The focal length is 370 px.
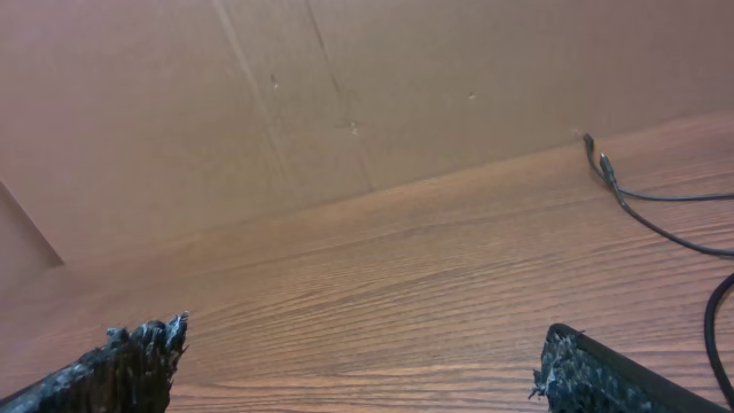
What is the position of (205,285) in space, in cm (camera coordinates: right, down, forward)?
(-24.0, 12.3, 56.4)

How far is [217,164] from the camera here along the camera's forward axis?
0.702 m

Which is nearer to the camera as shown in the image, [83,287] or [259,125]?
[259,125]

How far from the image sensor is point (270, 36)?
0.575 m

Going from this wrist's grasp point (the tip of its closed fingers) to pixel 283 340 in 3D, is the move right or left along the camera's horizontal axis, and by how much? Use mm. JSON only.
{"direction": "left", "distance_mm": 84}

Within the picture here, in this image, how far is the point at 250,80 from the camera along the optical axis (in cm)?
61.4

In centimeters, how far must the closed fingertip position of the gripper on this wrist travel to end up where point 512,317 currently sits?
26.5

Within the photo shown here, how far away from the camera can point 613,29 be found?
487 millimetres

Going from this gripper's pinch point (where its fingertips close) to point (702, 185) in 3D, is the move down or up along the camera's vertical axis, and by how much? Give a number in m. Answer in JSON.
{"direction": "up", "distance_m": 0.054}

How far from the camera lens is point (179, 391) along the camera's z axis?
0.376 meters

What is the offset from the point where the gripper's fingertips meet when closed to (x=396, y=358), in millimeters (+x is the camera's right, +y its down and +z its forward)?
(28, 99, 227)

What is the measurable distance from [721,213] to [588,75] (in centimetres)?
26.1

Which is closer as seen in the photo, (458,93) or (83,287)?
(458,93)

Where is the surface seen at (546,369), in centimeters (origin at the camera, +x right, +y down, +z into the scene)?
(4.7, 4.2, 9.5)

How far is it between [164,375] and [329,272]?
391 millimetres

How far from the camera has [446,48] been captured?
536 mm

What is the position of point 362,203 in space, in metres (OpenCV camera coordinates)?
(-0.001, -0.001, 0.629)

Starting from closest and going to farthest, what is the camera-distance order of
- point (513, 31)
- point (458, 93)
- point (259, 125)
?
point (513, 31), point (458, 93), point (259, 125)

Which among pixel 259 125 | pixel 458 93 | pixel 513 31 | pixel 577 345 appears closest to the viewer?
pixel 577 345

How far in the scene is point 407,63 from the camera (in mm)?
556

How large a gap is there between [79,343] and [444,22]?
27.55 inches

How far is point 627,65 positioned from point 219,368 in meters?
0.636

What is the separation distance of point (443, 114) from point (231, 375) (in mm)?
456

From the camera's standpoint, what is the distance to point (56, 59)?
2.174 ft

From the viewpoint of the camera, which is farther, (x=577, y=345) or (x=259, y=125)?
(x=259, y=125)

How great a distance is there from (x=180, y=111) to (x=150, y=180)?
17.8cm

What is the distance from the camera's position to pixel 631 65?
1.647ft
